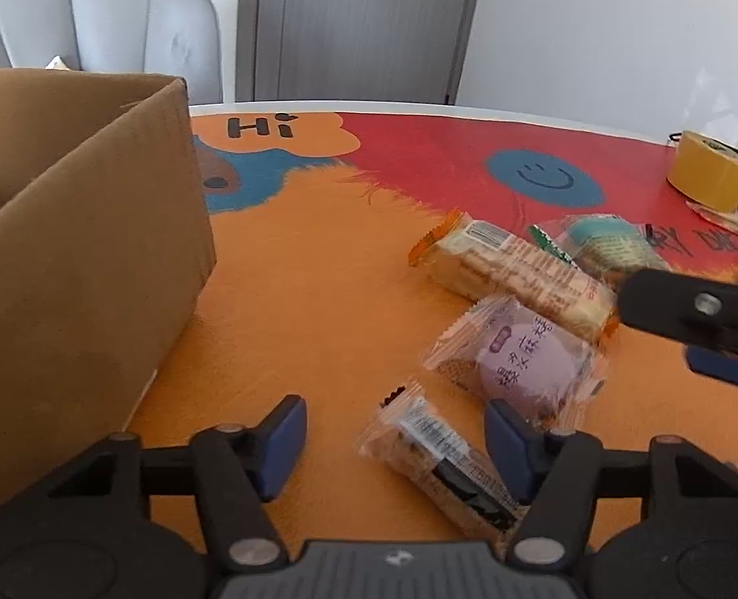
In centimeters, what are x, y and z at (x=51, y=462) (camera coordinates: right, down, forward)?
(-7.8, 4.0, 9.6)

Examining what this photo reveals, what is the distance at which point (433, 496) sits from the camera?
0.141m

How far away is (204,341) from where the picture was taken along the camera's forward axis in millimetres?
191

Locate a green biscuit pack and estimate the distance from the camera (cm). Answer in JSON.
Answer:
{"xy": [601, 243], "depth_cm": 24.0}

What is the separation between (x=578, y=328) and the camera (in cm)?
19.2

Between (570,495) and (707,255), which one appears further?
(707,255)

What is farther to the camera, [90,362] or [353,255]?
[353,255]

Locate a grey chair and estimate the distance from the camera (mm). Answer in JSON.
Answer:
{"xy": [91, 21], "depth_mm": 609}

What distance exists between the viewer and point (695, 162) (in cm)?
35.0

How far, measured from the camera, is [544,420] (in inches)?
6.32

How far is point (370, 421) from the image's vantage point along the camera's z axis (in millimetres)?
170

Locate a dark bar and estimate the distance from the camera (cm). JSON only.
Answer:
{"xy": [437, 462], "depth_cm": 13.6}

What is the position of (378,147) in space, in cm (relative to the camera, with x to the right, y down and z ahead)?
(0.6, -11.0, 34.1)

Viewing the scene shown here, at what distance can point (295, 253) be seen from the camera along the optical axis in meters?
0.239

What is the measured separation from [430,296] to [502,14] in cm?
158.1

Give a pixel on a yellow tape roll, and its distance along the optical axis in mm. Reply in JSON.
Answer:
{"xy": [708, 171], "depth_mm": 341}

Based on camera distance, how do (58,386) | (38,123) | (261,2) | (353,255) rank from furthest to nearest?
(261,2) > (353,255) > (38,123) > (58,386)

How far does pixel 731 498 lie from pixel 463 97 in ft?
6.382

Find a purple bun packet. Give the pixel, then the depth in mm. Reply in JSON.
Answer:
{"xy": [519, 360], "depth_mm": 171}

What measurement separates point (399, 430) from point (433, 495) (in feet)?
0.078

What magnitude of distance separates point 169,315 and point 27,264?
0.222 ft

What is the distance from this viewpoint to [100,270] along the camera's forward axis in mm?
111

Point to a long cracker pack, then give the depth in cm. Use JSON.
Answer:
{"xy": [509, 272], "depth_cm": 20.8}
